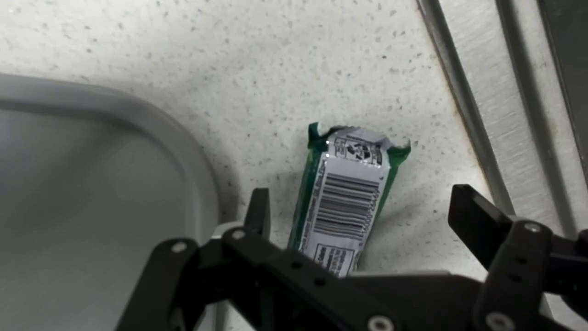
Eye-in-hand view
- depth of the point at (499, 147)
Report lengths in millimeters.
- 174 mm
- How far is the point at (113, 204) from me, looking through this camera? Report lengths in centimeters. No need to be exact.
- 18 cm
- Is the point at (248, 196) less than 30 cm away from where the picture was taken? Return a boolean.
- true
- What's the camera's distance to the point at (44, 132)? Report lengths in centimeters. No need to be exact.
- 16 cm
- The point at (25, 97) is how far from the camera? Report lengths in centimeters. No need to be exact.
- 14 cm
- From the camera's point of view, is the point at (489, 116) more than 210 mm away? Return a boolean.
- false
